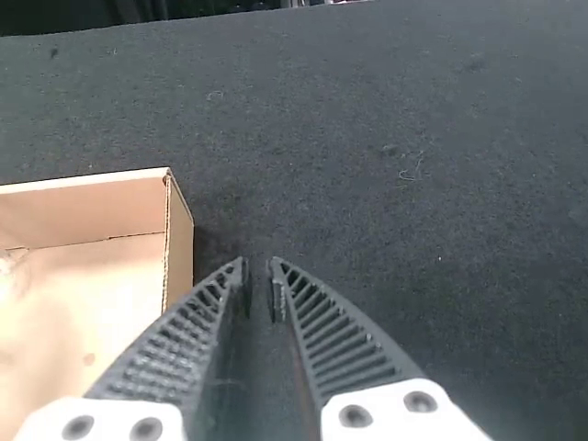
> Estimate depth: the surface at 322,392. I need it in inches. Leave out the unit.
3.2
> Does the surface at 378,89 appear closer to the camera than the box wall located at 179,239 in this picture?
No
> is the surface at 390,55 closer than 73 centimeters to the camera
Yes
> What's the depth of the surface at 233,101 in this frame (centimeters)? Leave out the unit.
31.2
